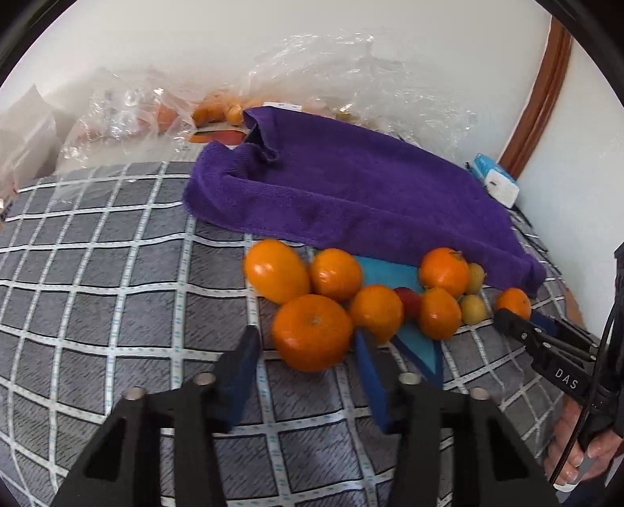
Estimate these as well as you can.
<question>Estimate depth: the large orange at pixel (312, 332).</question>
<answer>10.3 centimeters from the camera.</answer>
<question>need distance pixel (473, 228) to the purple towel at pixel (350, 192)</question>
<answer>roughly 17.1 centimeters</answer>
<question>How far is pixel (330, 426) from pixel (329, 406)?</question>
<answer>About 1.0 centimeters apart.</answer>
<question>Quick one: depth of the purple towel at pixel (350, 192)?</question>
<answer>Looks like 23.4 centimeters.</answer>
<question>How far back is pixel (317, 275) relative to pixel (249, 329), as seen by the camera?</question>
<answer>Around 3.0 centimeters deeper.</answer>
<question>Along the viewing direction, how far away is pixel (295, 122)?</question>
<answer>It's about 28.5 centimeters away.</answer>
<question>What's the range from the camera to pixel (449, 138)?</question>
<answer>Around 39.0 centimeters.</answer>
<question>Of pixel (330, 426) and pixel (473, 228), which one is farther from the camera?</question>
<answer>Pixel (473, 228) is deeper.</answer>
